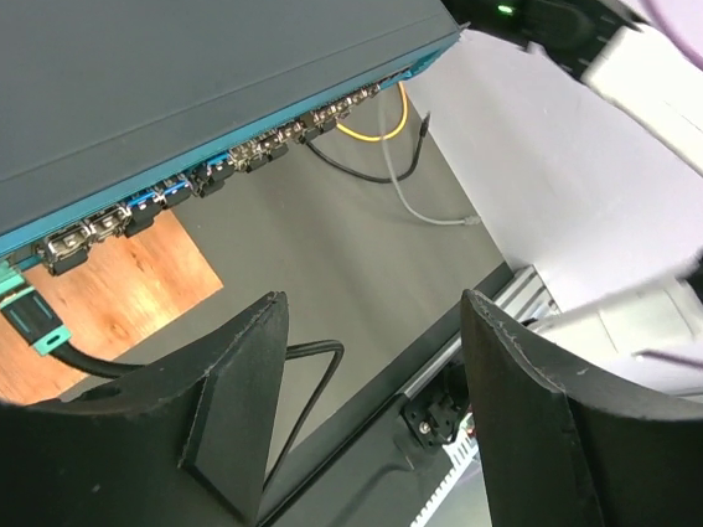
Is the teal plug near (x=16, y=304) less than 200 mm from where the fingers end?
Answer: Yes
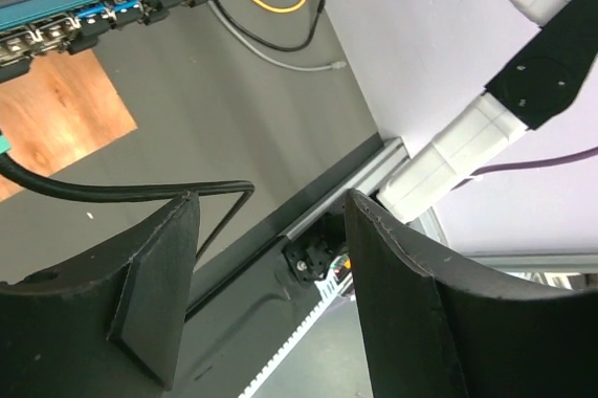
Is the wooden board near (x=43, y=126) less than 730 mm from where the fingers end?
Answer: Yes
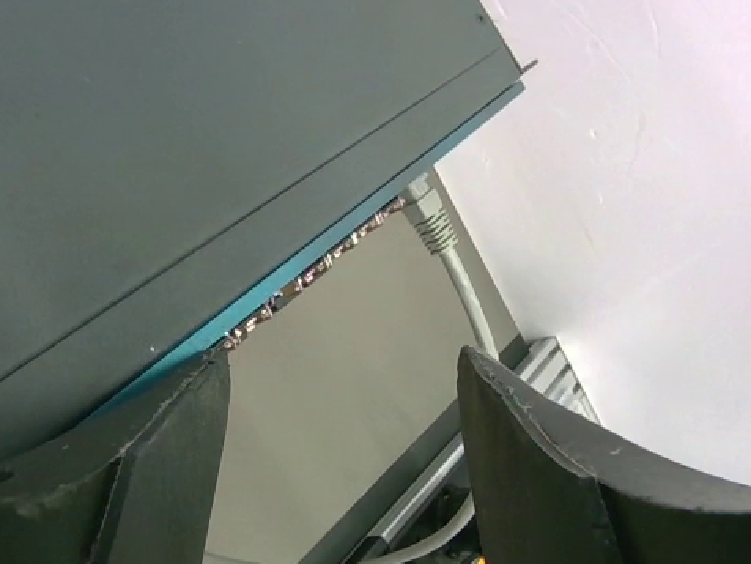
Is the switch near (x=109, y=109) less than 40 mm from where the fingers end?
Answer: No
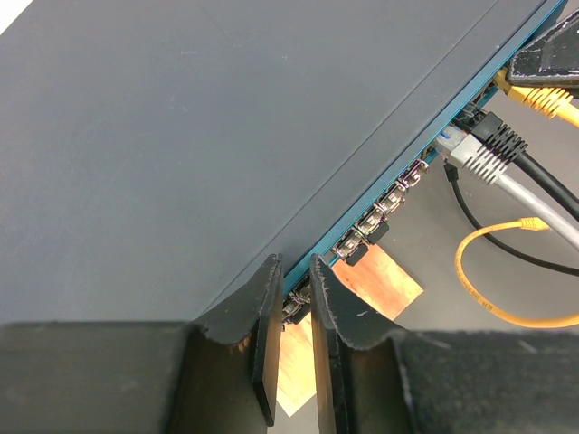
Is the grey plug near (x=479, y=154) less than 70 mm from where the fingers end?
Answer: No
